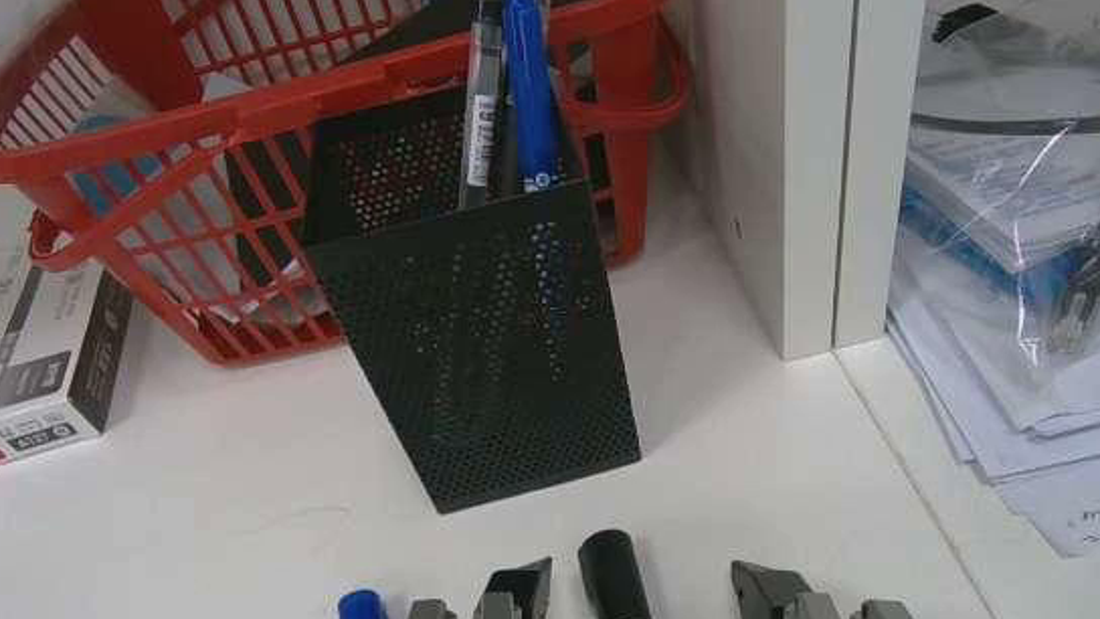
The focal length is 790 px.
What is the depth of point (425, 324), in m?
0.210
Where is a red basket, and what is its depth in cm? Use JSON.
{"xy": [140, 197], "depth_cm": 24.7}
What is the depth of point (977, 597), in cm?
21.8
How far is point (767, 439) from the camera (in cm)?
26.6
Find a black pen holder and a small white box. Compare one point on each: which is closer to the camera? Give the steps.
Black pen holder: at (478, 314), depth ≈ 21.1 cm
Small white box: at (45, 330), depth ≈ 34.0 cm
Compare the depths: 21.1 < 34.0
Closer: black pen holder
